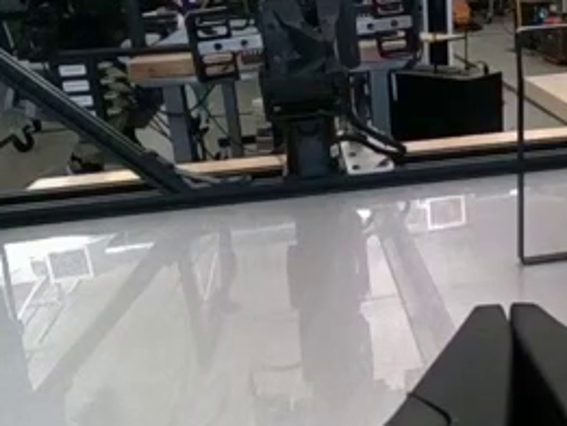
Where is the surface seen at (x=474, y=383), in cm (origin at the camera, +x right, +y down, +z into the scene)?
(2.1, 1.9, 7.5)

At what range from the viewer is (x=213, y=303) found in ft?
1.81

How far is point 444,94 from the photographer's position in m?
2.45

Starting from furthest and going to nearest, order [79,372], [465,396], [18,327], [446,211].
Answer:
[446,211] → [18,327] → [79,372] → [465,396]

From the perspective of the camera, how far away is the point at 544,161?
76.0cm

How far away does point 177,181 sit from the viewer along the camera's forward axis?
77.4cm

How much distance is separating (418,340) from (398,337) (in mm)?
13

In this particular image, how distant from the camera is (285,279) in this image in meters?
0.57

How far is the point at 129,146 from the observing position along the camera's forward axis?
2.472 ft

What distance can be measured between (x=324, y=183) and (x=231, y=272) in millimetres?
197

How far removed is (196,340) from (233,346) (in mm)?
32

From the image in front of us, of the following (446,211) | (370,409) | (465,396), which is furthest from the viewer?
(446,211)

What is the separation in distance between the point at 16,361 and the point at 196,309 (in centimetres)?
11.9

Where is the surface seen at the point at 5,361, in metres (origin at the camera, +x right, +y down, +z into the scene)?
(-0.179, 0.100, 0.514)

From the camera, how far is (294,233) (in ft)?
2.18

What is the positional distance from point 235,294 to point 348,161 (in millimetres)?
291

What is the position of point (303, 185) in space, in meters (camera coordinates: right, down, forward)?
(0.024, -0.028, 0.761)

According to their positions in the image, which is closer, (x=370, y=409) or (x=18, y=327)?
(x=370, y=409)

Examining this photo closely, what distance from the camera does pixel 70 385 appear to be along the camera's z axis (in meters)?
0.47

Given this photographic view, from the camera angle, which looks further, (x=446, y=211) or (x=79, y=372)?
(x=446, y=211)

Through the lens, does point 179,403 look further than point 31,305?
No

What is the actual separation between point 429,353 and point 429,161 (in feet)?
1.28

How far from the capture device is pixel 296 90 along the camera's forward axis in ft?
2.34
